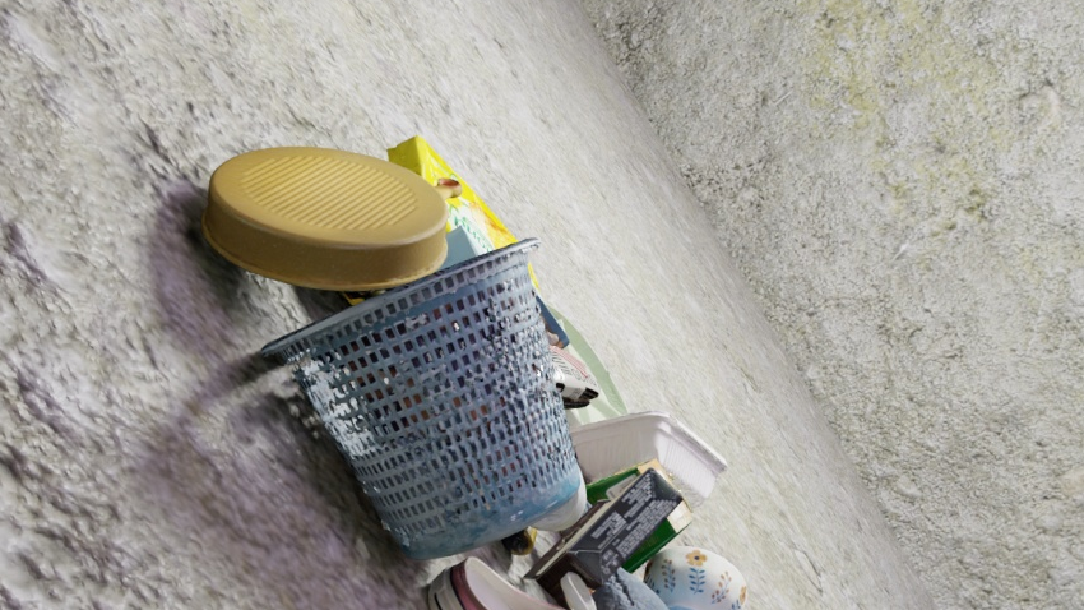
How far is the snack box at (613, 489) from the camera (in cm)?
121.5
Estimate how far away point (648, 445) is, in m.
1.317
